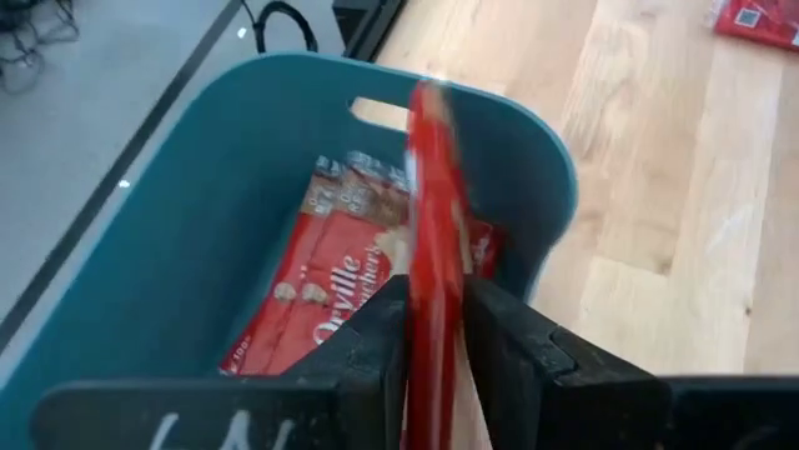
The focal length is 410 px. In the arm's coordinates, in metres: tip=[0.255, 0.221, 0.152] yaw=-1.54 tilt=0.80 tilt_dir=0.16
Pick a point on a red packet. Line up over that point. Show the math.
Red packet: at (437, 310)
Spot straight below the gripper: (453, 367)
Gap right in the image ≈ 0.000 m
Gap up in the image ≈ -0.008 m (as if seen from straight overhead; perspective puts the point's pixel above the landing spot)
Image right, in the arm's axes = (cos(yaw), sin(yaw)) = (cos(-1.54), sin(-1.54)) = (0.031, -1.000)
Image up, in the arm's axes = (-sin(yaw), cos(yaw)) = (1.000, 0.031)
Move = gap right · image right + gap up · image up = 0.000 · (0.031, -1.000) + (-0.008) · (1.000, 0.031) = (-0.008, 0.000) m
Target = tip + move = (0.255, 0.221) + (-0.008, 0.000) = (0.247, 0.221) m
Distance to move = √((-0.008)² + 0.000²) = 0.008 m
Lined up to begin with (within 0.02 m)? 0.008 < 0.02, so yes
